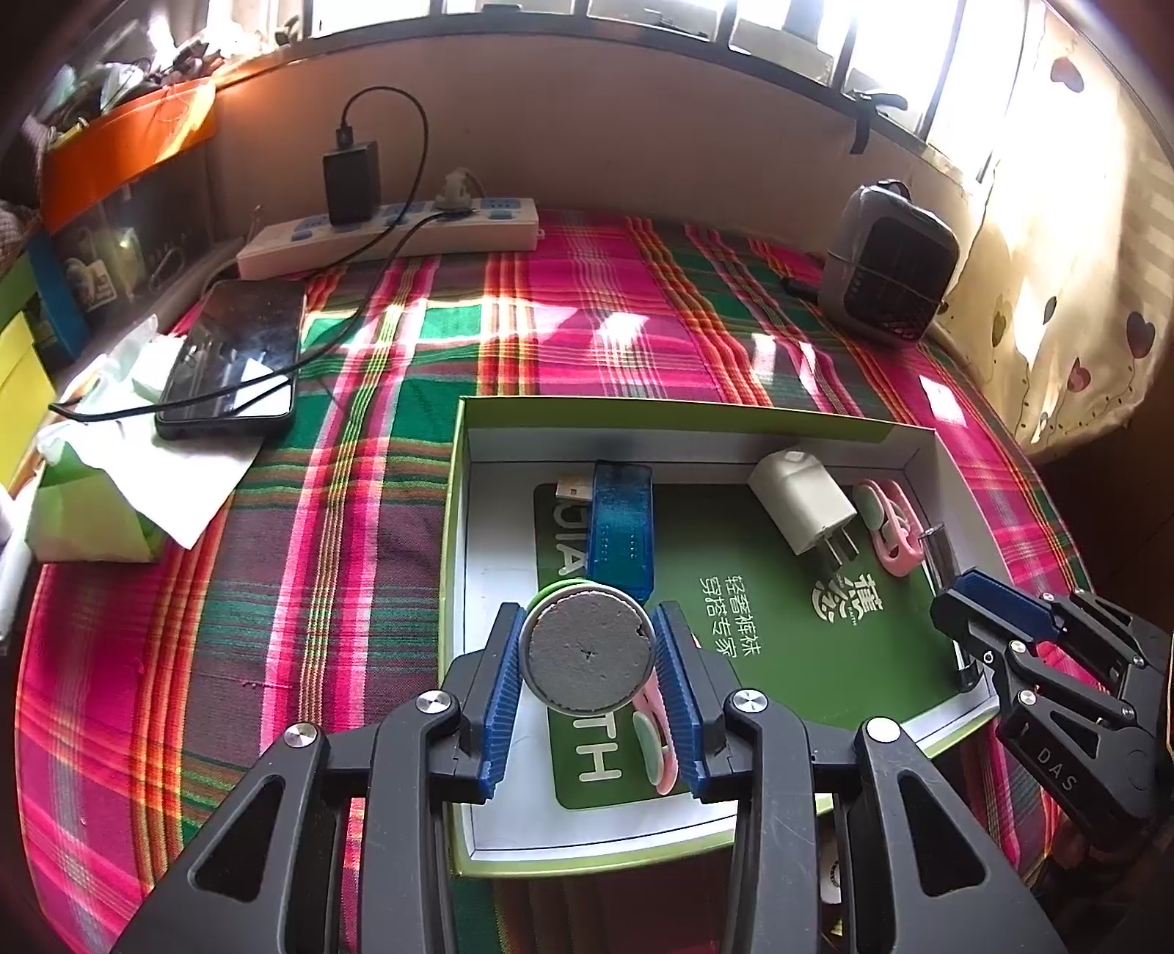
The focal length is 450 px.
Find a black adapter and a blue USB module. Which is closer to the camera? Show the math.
Black adapter: at (352, 183), depth ≈ 25.5 cm
Blue USB module: at (621, 529), depth ≈ 15.3 cm
Comparison: 15.3 < 25.5
Answer: blue USB module
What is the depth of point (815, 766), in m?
0.063
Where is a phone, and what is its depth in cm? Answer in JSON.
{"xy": [232, 360], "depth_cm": 17.3}
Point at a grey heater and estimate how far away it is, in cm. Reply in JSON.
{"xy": [892, 265], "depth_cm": 26.6}
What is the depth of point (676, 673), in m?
0.089
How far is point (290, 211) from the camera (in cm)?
33.8
